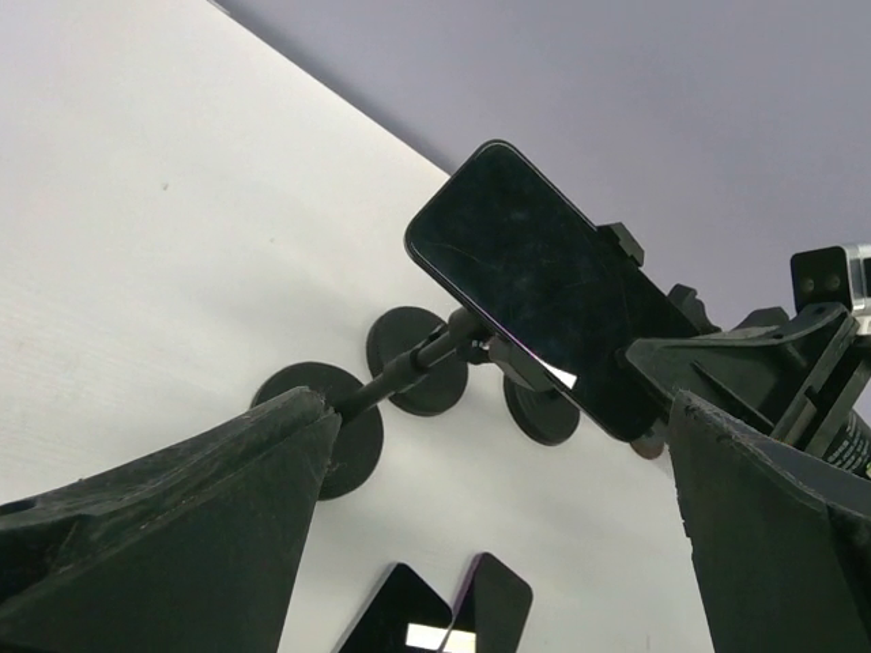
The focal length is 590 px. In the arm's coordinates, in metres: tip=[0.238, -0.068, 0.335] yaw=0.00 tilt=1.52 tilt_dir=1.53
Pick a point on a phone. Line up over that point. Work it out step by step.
Phone: at (504, 241)
Going straight down, the gripper lands at: (142, 593)
Offset right in the picture: about 0.037 m
Offset up in the picture: about 0.109 m
Picture right, in the arm's axes = (cos(yaw), sin(yaw)) = (cos(0.00), sin(0.00)) = (1.000, 0.000)
Picture up, in the arm's axes = (-sin(yaw), cos(yaw)) = (0.000, 1.000)
Move = offset right * picture right + offset up * picture up = 0.037 * (1.000, 0.000) + 0.109 * (0.000, 1.000) = (0.037, 0.109) m
Target = tip + move = (0.238, -0.068) + (0.037, 0.109) = (0.275, 0.041) m
Distance to move = sqrt(0.037^2 + 0.109^2) = 0.115 m
Lined up before the move (within 0.02 m)? 0.115 >= 0.02, so no
